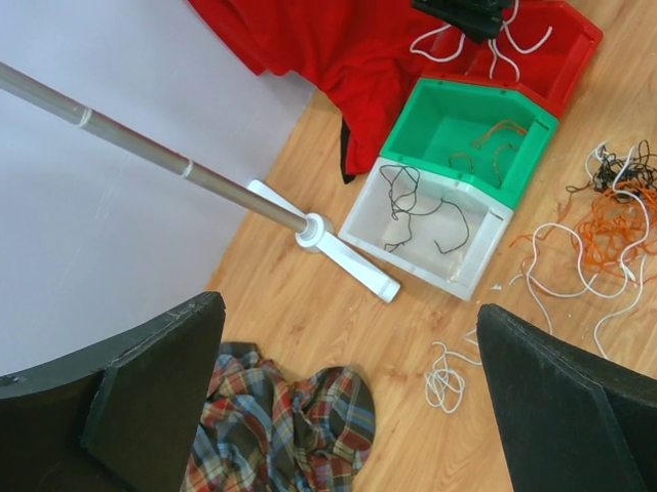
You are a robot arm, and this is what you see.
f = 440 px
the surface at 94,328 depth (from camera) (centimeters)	72.4
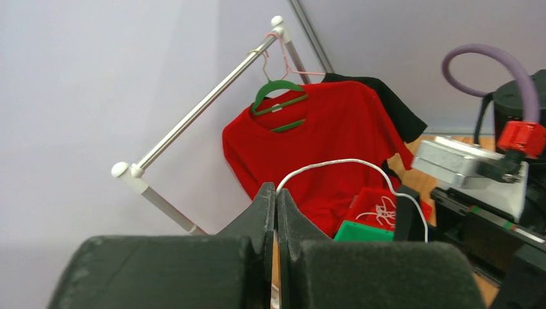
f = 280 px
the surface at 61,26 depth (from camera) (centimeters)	55.5
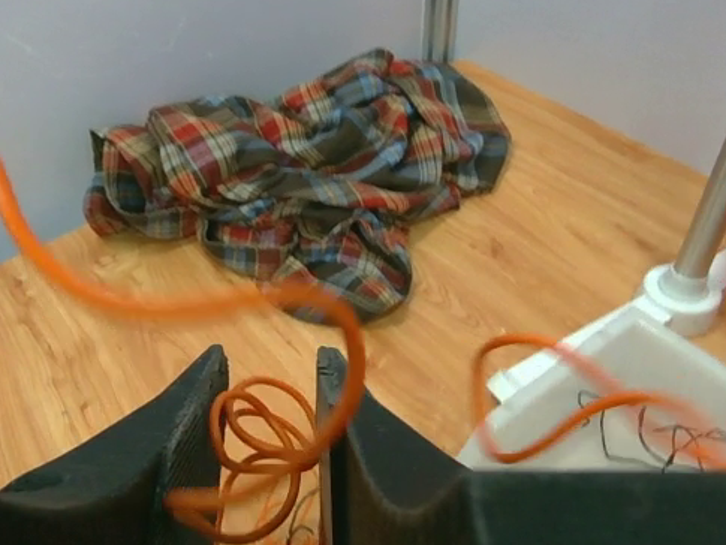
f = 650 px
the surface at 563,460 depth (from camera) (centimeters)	45.0
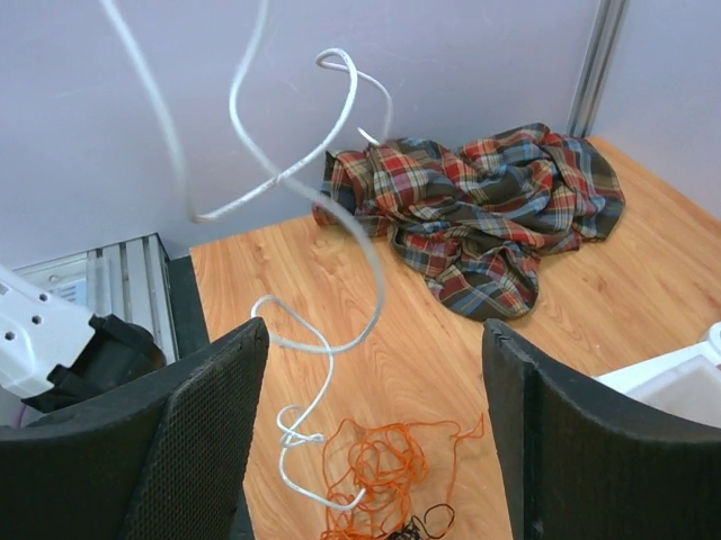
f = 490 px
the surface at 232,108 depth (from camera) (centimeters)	60.6
